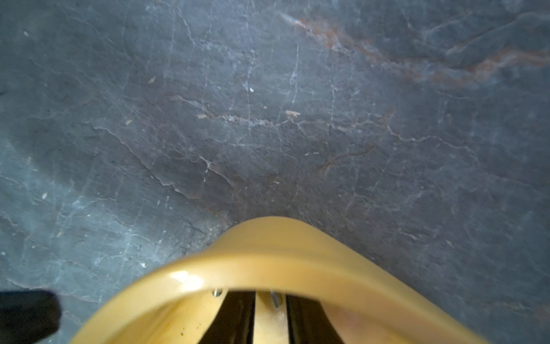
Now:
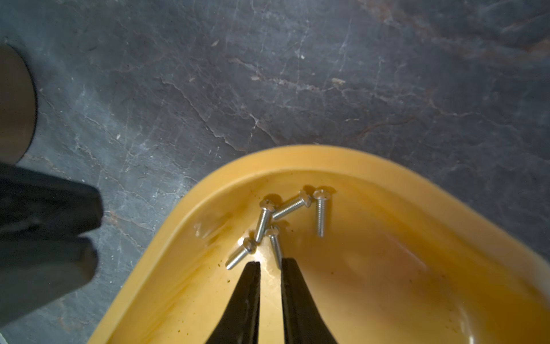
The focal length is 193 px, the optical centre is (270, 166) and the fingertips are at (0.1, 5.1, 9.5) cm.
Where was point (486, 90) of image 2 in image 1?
[439, 113]
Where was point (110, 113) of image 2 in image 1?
[31, 169]
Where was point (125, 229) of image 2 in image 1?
[64, 305]
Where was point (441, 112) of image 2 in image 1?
[400, 139]
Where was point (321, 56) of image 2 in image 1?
[272, 88]
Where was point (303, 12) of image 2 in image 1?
[247, 42]
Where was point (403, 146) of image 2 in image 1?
[366, 177]
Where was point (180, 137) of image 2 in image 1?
[121, 190]
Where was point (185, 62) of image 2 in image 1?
[119, 103]
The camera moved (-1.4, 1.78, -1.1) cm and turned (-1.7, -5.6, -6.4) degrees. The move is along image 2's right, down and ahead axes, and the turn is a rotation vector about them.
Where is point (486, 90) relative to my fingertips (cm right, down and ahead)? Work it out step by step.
Same point in image 1: (439, 113)
Lens distortion: small
Without the rotation = (439, 113) rotated by (1.7, 5.6, 6.4) degrees = (483, 124)
Parallax in y = 124 - 90 = 34 px
Pixels from centre = 124 - 166 = -42 px
Depth = (focal length * move down - pixels from centre * move ahead) / parallax = (193 * 1.78 - (-42) * (-1.1)) / 34 = (343.54 - 46.2) / 34 = 297.34 / 34 = 8.7 cm
Right of the camera ~ 9.8 cm
Down from the camera ~ -3.2 cm
From the fingertips = (right, down, depth) - fingertips = (9.8, -3.2, 8.7) - (0.1, 5.1, 9.5) = (9.7, -8.3, -0.8) cm
Would the fingertips close on that exact spot? no
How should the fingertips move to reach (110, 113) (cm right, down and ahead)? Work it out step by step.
Same point in image 1: (31, 169)
Lens distortion: small
Without the rotation = (31, 169) rotated by (1.7, 5.6, 6.4) degrees = (75, 140)
Parallax in x = 75 - 110 = -35 px
Pixels from centre = 75 - 270 = -195 px
Depth = (focal length * move right - pixels from centre * move ahead) / parallax = (193 * (-1.4) - (-195) * (-1.1)) / (-35) = (-270.2 - 214.5) / (-35) = -484.7 / (-35) = 13.8 cm
Right of the camera ~ -11.5 cm
Down from the camera ~ -3.5 cm
From the fingertips = (right, down, depth) - fingertips = (-11.5, -3.5, 13.8) - (0.1, 5.1, 9.5) = (-11.6, -8.6, 4.3) cm
Would the fingertips close on that exact spot? no
